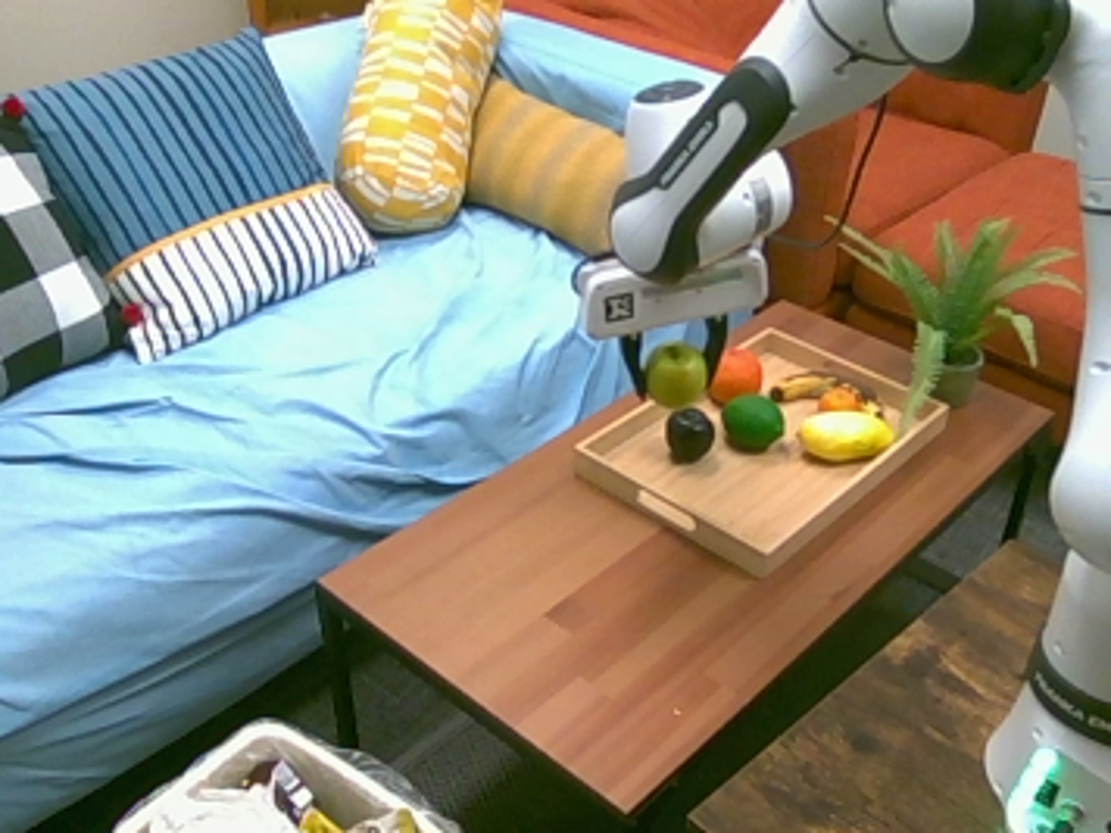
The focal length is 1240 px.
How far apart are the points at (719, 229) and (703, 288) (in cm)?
19.8
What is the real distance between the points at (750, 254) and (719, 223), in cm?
18.5
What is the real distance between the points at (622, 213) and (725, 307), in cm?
25.2
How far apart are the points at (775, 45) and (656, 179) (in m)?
0.156
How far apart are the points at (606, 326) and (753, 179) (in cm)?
24.2
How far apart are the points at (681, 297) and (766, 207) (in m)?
0.187
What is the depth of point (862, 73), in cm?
91.4
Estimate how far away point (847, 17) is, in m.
0.879
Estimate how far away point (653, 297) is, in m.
1.268
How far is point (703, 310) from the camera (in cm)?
129.2
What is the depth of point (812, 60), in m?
0.919
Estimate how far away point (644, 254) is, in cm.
107.7
